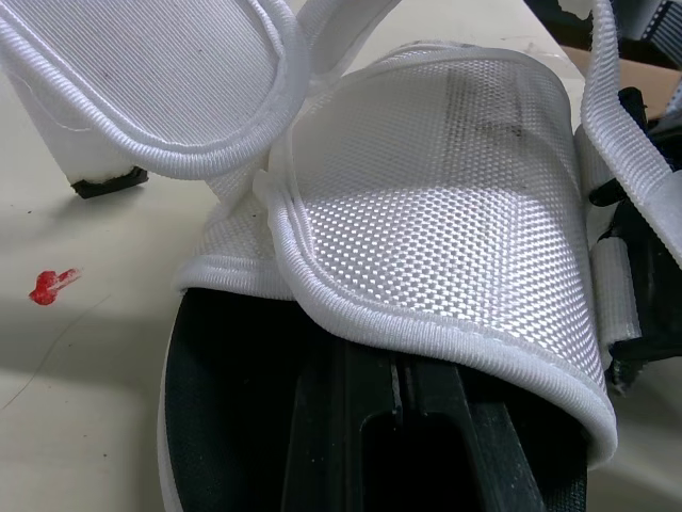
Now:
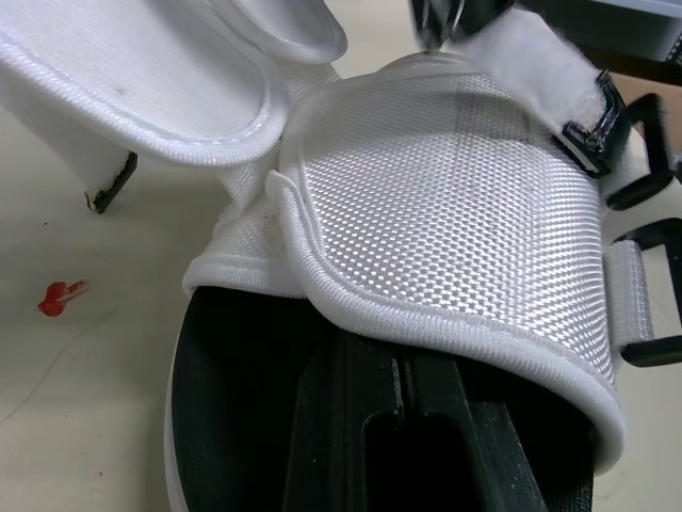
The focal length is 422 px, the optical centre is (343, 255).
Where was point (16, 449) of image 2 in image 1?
[17, 434]
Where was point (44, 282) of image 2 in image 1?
[34, 272]
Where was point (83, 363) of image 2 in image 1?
[78, 351]
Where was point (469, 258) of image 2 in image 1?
moved
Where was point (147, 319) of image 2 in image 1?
[139, 307]
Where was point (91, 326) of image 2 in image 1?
[83, 315]
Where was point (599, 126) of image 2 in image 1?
moved
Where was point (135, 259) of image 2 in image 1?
[125, 248]
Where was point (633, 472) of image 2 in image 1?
hidden
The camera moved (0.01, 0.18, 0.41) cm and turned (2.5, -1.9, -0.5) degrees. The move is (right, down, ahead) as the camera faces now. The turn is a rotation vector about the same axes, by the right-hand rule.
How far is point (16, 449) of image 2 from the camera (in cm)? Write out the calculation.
Same point in image 1: (17, 434)
Lens distortion: small
Corrected for the turn = (17, 434) rotated by (-2.5, 1.9, 0.5) degrees = (31, 449)
Parallax in x = 31 - 16 = 15 px
Pixels from centre = 31 - 343 = -312 px
Depth = (focal length * move right - pixels from centre * move ahead) / parallax = (422 * 0.01 - (-312) * 0.41) / 15 = (4.22 - (-127.92)) / 15 = 132.14 / 15 = 8.8 cm
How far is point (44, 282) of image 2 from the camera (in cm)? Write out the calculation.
Same point in image 1: (34, 272)
Lens distortion: small
Corrected for the turn = (34, 272) rotated by (-2.5, 1.9, 0.5) degrees = (54, 287)
Parallax in x = 54 - 44 = 10 px
Pixels from centre = 54 - 343 = -289 px
Depth = (focal length * move right - pixels from centre * move ahead) / parallax = (422 * 0.01 - (-289) * 0.41) / 10 = (4.22 - (-118.49)) / 10 = 122.71 / 10 = 12.3 cm
